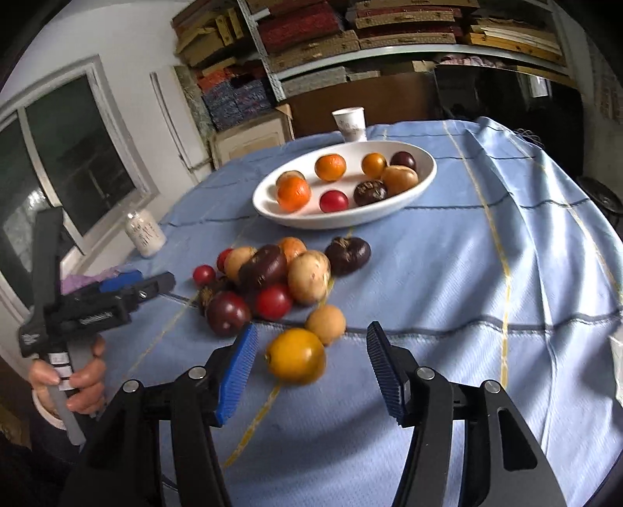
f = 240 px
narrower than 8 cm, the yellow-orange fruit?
yes
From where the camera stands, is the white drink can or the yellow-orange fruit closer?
yellow-orange fruit
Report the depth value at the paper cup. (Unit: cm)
46.2
